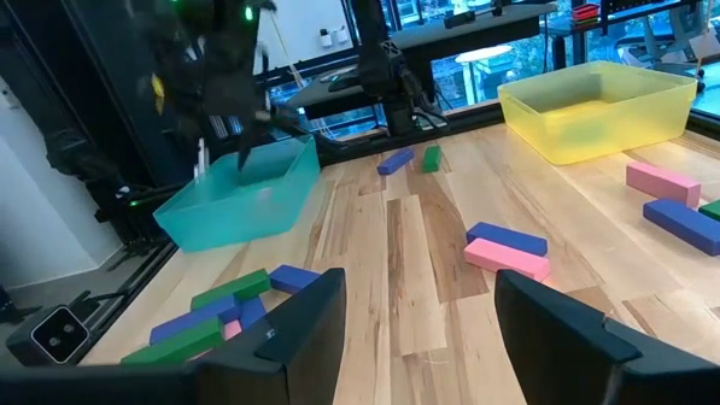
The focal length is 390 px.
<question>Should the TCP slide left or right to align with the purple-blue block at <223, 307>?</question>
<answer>left</answer>
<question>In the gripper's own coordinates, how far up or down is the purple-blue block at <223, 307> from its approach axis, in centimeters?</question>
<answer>14.5 down</answer>
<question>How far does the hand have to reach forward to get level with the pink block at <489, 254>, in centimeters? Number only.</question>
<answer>22.1</answer>
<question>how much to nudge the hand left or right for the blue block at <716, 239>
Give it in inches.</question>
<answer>9.4 right</answer>
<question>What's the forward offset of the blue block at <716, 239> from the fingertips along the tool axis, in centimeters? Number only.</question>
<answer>18.0</answer>
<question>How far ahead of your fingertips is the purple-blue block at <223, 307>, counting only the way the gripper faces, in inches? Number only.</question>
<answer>8.1</answer>
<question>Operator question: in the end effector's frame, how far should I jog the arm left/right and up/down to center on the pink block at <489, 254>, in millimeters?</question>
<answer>73 right, 99 down</answer>
